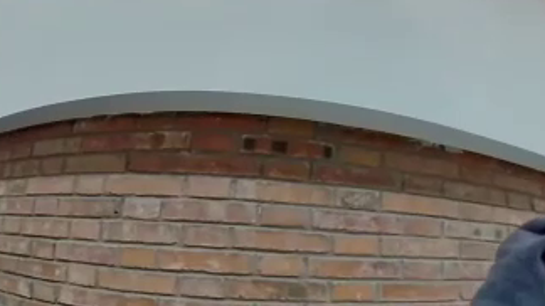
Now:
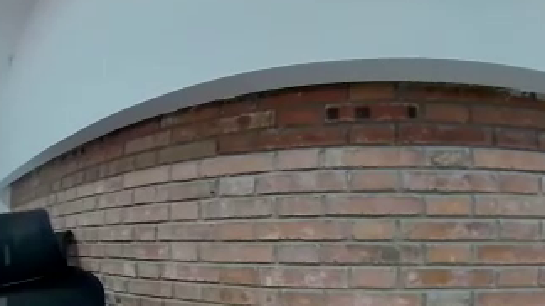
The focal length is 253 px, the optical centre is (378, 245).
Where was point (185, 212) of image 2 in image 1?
[86, 231]
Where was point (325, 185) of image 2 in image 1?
[234, 217]
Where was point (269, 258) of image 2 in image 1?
[171, 289]
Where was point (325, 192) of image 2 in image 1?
[234, 224]
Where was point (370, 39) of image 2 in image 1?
[295, 78]
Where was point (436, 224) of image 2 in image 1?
[343, 262]
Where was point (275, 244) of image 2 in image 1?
[177, 275]
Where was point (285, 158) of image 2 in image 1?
[195, 184]
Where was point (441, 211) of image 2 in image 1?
[349, 249]
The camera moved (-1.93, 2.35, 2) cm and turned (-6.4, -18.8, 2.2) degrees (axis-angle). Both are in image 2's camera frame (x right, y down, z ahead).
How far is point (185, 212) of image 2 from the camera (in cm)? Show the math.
Same point in image 1: (86, 231)
Lens distortion: too large to triangulate
Estimated depth ~ 63.4 cm
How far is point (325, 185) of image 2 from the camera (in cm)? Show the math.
Same point in image 1: (234, 217)
Lens distortion: too large to triangulate
Estimated depth ~ 60.8 cm
